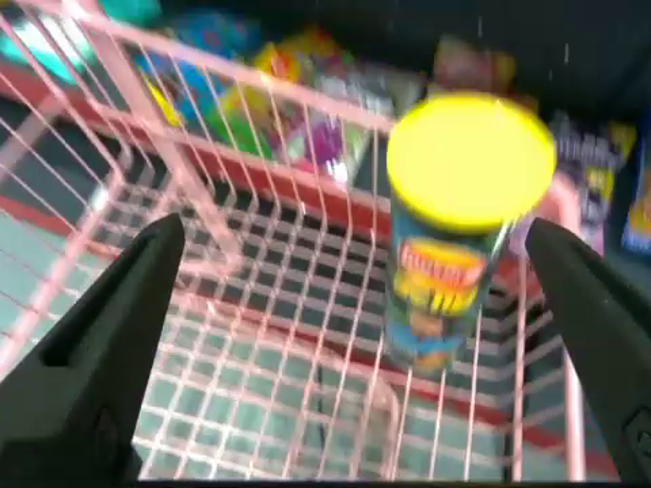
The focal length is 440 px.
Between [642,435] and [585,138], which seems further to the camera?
[585,138]

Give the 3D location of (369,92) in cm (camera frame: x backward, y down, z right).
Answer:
(-63.6, -21.9, 6.5)

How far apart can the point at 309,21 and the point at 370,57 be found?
108mm

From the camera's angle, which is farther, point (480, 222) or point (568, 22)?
point (568, 22)

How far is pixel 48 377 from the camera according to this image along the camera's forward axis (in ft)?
0.244

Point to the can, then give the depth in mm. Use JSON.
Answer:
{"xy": [461, 217], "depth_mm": 184}

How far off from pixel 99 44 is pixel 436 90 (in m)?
0.476

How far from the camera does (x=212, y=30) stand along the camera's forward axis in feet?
2.269

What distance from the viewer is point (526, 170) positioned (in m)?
0.193

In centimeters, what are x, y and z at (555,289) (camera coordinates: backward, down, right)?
(-11.4, 1.2, 6.1)

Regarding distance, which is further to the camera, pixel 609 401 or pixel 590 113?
pixel 590 113

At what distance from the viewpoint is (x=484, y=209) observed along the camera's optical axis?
0.606 feet

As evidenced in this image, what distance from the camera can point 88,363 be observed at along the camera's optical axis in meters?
0.078

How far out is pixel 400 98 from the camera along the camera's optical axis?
2.098ft

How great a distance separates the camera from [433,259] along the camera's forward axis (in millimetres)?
213

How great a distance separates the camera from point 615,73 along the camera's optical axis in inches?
22.52

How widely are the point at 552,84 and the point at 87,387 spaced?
2.277ft

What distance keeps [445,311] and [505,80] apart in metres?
0.505
